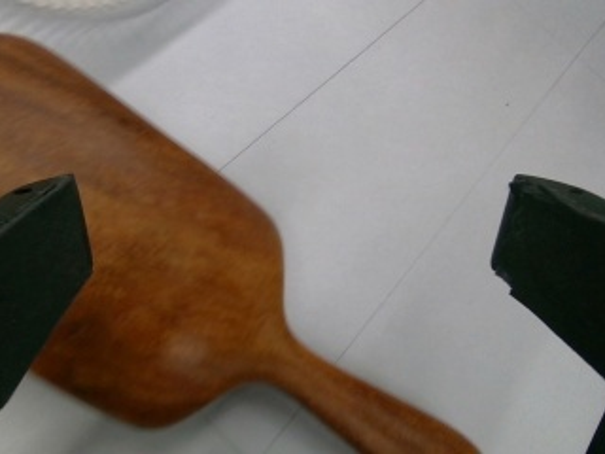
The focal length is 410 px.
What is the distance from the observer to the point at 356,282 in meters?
0.183

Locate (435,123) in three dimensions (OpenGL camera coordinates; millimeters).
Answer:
(70, 55, -225)

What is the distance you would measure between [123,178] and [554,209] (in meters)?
0.107

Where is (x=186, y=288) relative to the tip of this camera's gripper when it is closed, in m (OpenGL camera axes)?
(-0.030, -0.023, -0.013)

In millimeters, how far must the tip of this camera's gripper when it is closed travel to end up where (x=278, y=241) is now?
40

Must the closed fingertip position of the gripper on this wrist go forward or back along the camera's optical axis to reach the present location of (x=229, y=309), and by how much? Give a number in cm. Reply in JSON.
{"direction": "forward", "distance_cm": 1.8}

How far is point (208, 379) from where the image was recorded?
0.400 ft

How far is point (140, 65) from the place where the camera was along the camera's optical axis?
18.5 centimetres

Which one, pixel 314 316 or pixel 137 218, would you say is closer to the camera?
pixel 137 218

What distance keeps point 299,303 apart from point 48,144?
110 millimetres

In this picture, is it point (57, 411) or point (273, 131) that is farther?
point (273, 131)

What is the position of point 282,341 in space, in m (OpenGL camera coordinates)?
(-0.007, -0.038, -0.136)

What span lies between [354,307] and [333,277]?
16 mm

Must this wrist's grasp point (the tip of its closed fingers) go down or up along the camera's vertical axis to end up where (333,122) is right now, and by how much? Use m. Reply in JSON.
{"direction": "up", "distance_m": 0.048}

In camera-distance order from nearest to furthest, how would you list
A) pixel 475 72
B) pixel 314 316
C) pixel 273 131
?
1. pixel 314 316
2. pixel 273 131
3. pixel 475 72

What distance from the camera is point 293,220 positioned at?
184 mm

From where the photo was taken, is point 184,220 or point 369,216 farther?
point 369,216

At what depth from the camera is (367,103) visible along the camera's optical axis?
0.709 feet

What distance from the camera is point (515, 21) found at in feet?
0.888

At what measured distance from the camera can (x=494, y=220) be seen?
8.52 inches

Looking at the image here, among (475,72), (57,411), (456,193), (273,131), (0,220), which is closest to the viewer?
(0,220)

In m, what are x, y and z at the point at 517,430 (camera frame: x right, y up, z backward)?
(0.092, -0.088, -0.185)

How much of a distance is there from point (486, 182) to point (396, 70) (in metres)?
0.077

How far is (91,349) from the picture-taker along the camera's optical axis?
0.359 ft

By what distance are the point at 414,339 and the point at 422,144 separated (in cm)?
9.9

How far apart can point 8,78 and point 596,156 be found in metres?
0.291

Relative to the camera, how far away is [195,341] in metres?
0.120
